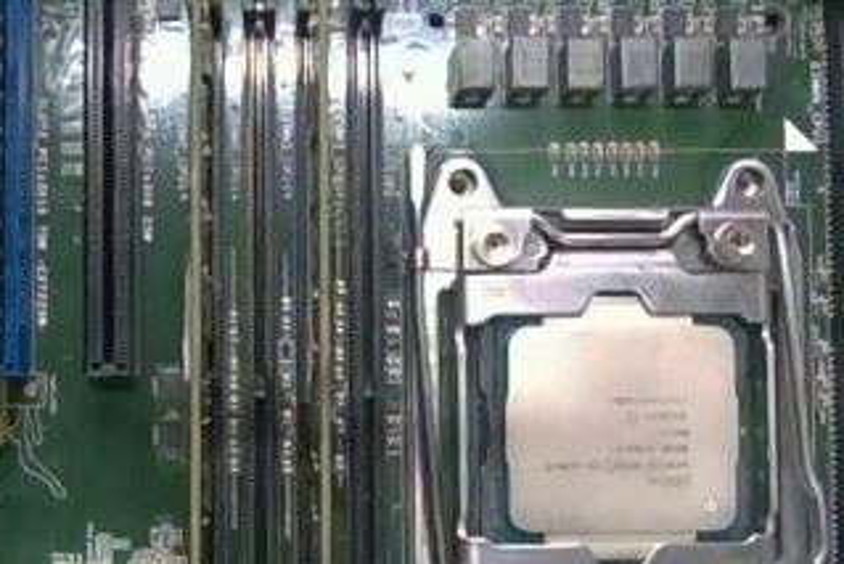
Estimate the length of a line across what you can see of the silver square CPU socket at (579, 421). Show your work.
Real span ≈ 7.6 cm
Edge pixels: (411, 423), (813, 420)
Apparent span = √((813 − 411)² + (423 − 420)²) = 402 px
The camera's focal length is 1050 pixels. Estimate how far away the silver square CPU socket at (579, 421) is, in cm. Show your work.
Distance = focal length × real span / apparent span = 1050 × 7.6 / 402 = 19.9 cm
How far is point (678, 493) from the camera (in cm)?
19.5
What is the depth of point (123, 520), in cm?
20.2
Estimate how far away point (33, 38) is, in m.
0.20
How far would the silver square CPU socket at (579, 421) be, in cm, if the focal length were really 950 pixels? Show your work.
Distance = focal length × real span / apparent span = 950 × 7.6 / 402 = 18.0 cm
